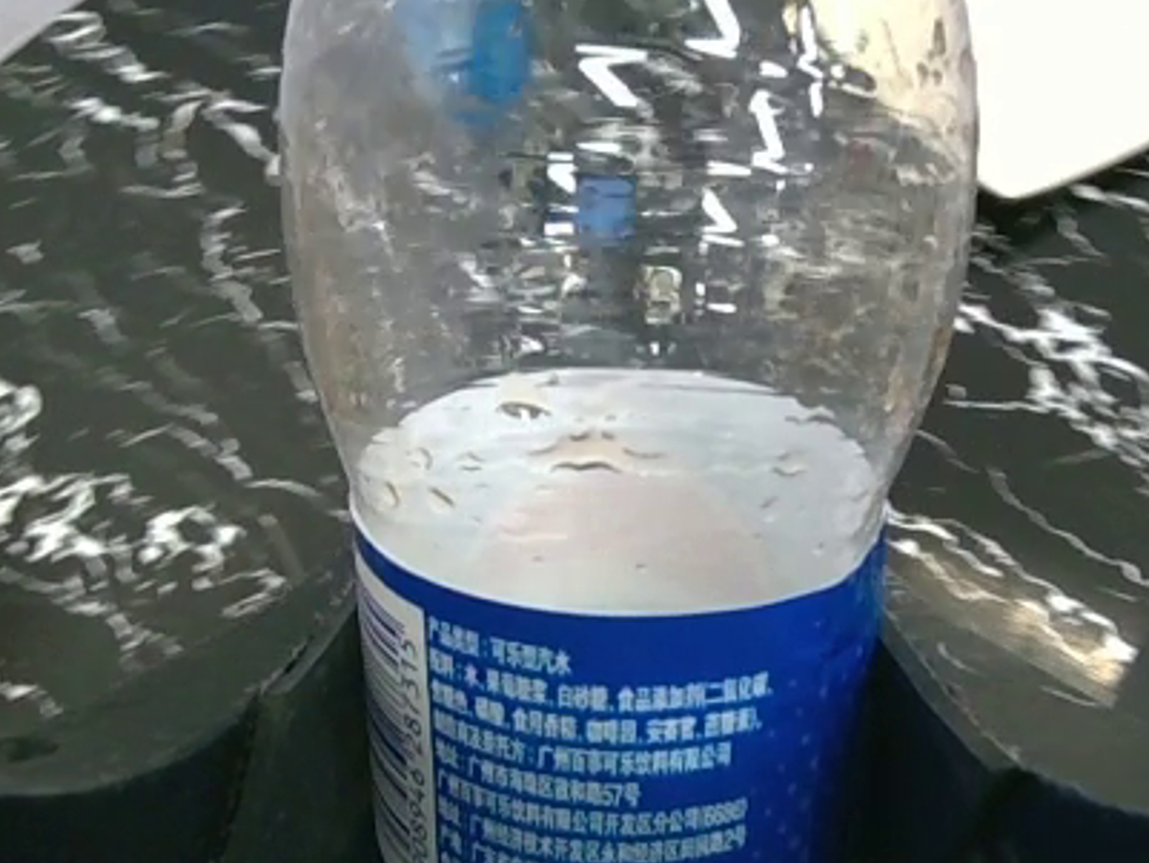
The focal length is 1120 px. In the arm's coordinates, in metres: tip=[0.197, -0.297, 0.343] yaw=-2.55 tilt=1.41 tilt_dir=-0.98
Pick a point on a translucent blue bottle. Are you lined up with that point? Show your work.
Translucent blue bottle: pixel (626, 93)
Spot straight below the gripper: (625, 548)
Gap right in the picture ≈ 0.003 m
Gap up in the picture ≈ 0.002 m
Picture right, in the arm's axes = (cos(yaw), sin(yaw)) = (cos(-2.55), sin(-2.55)) = (-0.830, -0.558)
Picture up, in the arm's axes = (-sin(yaw), cos(yaw)) = (0.558, -0.830)
Move = gap right × picture right + gap up × picture up = 0.003 × (-0.830, -0.558) + 0.002 × (0.558, -0.830) = (-0.001, -0.003) m
Goal = tip + move = (0.197, -0.297) + (-0.001, -0.003) = (0.196, -0.300) m
Distance to move = √((-0.001)² + (-0.003)²) = 0.003 m
Lined up (within 0.02 m)? 0.003 < 0.02, so yes
